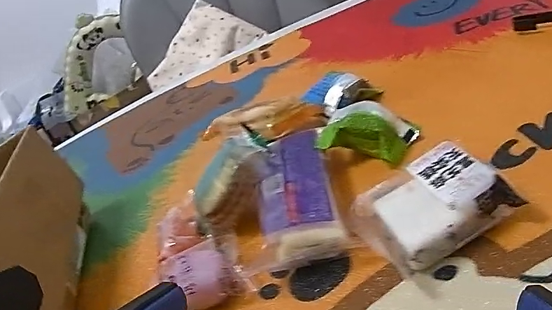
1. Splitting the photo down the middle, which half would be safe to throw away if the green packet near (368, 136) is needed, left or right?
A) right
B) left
B
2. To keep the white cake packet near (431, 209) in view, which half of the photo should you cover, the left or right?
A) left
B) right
A
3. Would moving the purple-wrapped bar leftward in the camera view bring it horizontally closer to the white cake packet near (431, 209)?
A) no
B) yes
A
